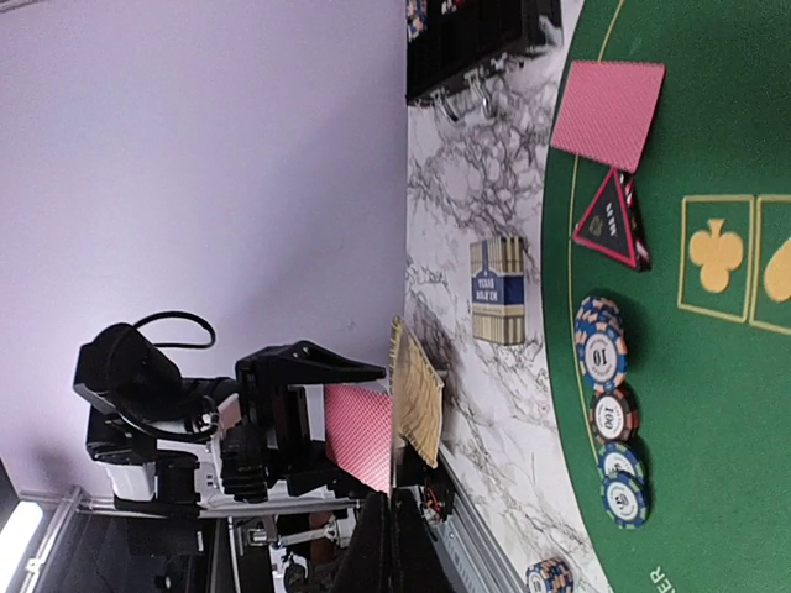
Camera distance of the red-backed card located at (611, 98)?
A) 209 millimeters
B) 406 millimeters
A
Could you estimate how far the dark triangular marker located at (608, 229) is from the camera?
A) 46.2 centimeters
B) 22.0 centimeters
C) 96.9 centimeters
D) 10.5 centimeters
B
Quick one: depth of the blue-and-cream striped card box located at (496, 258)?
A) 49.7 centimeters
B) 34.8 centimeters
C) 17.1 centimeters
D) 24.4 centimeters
B
